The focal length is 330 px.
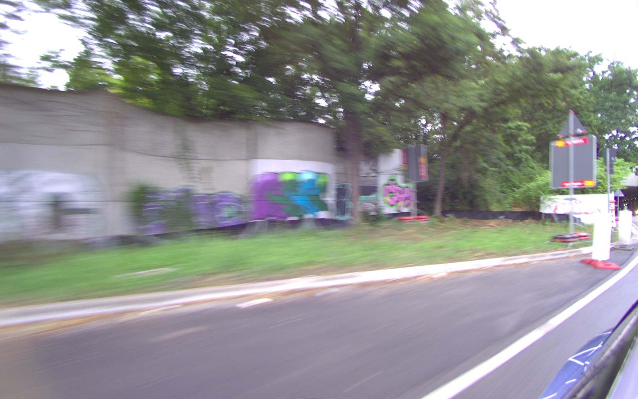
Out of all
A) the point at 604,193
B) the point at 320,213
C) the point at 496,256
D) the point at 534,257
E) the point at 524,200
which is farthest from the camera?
the point at 524,200

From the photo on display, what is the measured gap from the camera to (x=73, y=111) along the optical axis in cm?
921

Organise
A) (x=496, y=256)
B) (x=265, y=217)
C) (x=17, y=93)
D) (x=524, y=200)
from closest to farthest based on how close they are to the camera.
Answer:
(x=496, y=256) → (x=17, y=93) → (x=265, y=217) → (x=524, y=200)

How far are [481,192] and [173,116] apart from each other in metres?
17.5

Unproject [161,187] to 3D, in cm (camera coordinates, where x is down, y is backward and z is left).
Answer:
(-28, -1146, 533)

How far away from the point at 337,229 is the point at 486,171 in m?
13.7

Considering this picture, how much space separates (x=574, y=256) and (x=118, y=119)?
13384mm

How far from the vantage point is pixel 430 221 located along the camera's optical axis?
1500 centimetres

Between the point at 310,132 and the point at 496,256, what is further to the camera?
the point at 310,132

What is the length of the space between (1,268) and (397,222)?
1172cm

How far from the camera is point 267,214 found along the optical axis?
40.5 feet

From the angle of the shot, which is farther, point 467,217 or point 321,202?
point 467,217

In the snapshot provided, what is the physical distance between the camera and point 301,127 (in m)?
12.7

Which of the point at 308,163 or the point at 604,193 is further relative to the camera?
the point at 604,193

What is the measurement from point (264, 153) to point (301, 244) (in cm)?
587

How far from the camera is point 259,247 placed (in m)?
7.53

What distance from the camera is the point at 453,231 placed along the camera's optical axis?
44.8ft

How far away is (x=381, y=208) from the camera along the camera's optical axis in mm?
17033

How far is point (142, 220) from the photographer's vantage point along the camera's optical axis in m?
10.8

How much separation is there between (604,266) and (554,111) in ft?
93.9

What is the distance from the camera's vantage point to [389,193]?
64.5 feet

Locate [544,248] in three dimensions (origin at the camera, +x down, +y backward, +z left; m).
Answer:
(1.39, -8.95, -6.24)

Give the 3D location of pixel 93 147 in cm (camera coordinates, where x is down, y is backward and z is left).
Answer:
(-128, -913, 611)
